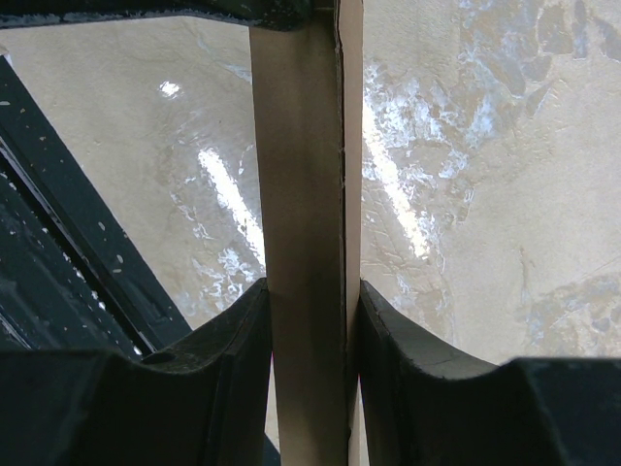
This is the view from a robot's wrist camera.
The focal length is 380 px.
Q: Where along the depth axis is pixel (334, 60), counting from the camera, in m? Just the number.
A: 0.101
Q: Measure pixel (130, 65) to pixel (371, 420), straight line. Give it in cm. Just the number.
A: 22.8
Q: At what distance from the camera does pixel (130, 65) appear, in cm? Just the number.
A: 22.1
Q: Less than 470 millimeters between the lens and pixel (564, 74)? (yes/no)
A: Yes
